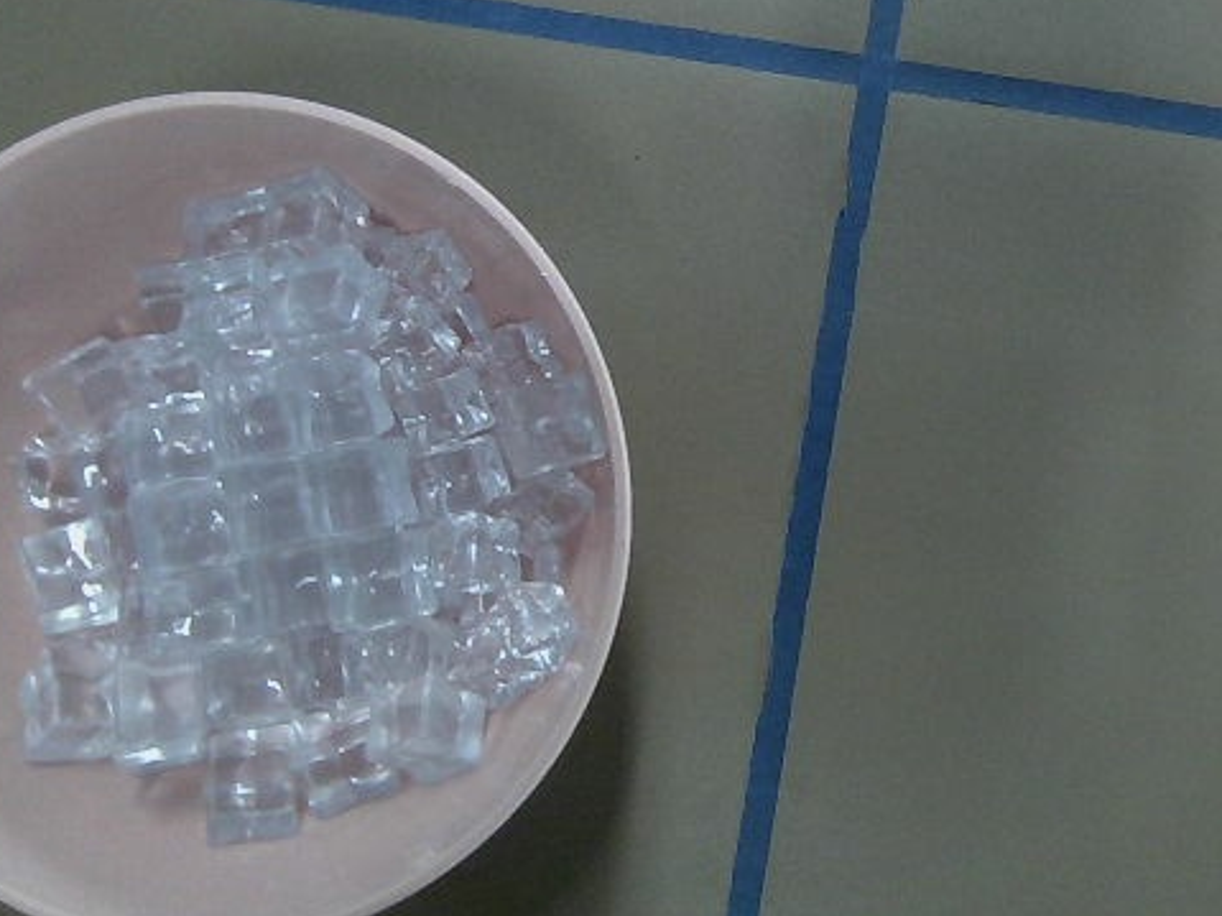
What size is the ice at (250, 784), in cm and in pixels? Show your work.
Real size ≈ 2.9 cm
Opposite edges: (247, 728), (254, 840)
Size in the image = √((254 − 247)² + (840 − 728)²) = 112 px
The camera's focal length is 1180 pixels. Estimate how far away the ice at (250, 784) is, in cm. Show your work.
Distance from the camera = focal length × real size ÷ size in the image = 1180 × 2.9 ÷ 112 = 30.6 cm
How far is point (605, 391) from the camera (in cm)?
28.0
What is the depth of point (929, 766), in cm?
36.7
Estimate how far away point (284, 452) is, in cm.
31.8
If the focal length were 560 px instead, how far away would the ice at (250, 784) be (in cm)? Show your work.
Distance from the camera = focal length × real size ÷ size in the image = 560 × 2.9 ÷ 112 = 14.5 cm
